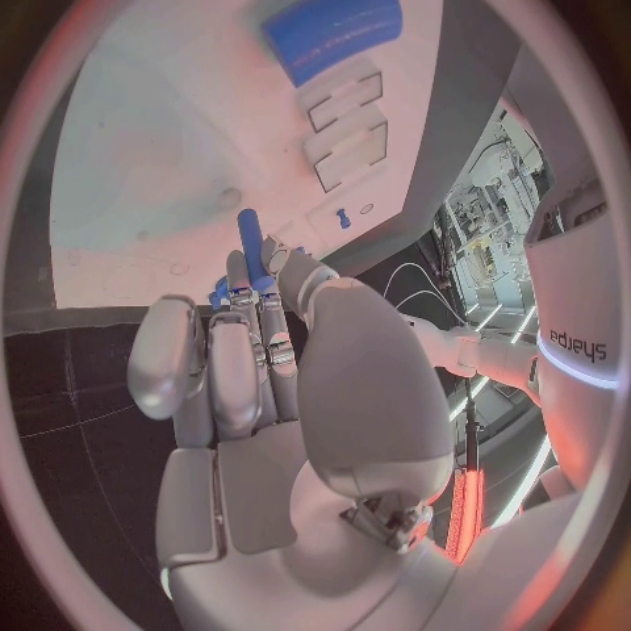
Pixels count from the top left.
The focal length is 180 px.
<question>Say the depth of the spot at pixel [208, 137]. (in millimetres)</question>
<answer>Its depth is about 81 millimeters.</answer>
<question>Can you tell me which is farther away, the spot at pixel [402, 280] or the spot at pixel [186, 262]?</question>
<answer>The spot at pixel [402, 280] is the more distant one.</answer>
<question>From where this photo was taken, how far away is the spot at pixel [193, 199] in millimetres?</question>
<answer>Depth: 114 millimeters.</answer>
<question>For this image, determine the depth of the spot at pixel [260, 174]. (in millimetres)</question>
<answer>Roughly 128 millimeters.</answer>
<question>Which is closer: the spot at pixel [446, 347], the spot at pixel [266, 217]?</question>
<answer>The spot at pixel [266, 217], by the look of it.</answer>
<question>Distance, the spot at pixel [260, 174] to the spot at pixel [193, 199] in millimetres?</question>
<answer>58 millimeters or so.</answer>
